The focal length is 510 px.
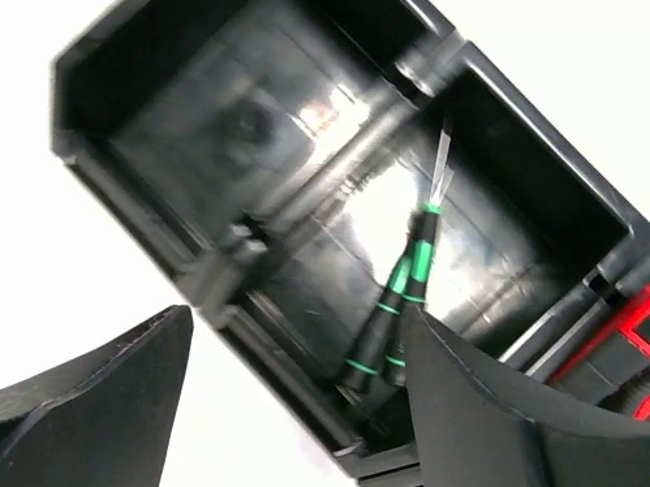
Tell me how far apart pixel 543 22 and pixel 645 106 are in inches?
3.01

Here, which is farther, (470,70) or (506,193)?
(506,193)

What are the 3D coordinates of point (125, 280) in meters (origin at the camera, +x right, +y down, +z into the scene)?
(-0.119, 0.022, 0.300)

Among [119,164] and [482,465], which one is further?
[119,164]

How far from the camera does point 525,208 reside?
28.7 cm

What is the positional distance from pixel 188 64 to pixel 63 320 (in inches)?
6.65

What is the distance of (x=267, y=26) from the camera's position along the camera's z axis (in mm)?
307

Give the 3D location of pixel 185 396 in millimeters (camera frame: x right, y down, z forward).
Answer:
(-82, 90, 294)

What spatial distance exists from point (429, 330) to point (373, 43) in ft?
0.678

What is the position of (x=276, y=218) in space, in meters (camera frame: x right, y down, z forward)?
(-0.021, -0.011, 0.221)

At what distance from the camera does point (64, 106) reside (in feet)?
0.806

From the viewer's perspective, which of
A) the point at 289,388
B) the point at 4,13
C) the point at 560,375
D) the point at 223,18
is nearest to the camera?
the point at 560,375

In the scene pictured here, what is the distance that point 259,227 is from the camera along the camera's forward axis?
22.1 centimetres

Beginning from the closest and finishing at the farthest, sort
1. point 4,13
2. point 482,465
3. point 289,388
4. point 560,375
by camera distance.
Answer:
1. point 482,465
2. point 560,375
3. point 289,388
4. point 4,13

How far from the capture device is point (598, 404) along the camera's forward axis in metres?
0.208

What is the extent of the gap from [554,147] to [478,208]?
79 mm

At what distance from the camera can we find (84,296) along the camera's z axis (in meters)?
0.300

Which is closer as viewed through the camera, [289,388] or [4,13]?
[289,388]

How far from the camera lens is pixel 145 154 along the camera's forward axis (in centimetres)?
30.3

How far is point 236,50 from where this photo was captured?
1.005 feet

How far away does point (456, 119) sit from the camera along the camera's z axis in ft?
0.891

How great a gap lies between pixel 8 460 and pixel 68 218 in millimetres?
272
